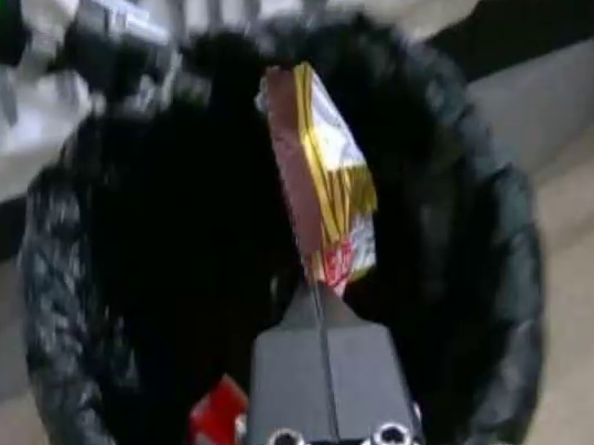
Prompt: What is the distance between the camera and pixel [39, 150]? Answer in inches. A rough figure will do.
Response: ~23 inches

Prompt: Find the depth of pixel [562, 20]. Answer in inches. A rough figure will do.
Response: ~42 inches

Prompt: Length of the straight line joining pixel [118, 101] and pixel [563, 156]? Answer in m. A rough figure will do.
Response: ~1.11 metres

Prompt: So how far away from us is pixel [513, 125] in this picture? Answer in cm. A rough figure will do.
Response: ~103 centimetres

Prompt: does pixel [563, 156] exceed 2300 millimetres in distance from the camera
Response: nope

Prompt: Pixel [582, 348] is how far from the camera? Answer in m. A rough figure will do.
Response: ~0.73 metres

